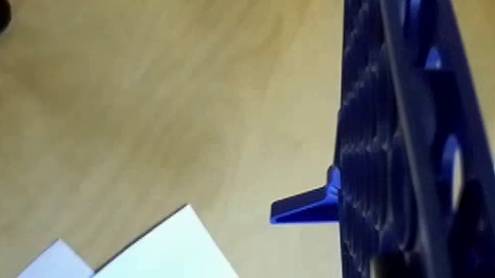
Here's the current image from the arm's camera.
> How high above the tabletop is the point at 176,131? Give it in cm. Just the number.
0.0
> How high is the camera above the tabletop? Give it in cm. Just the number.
44.2
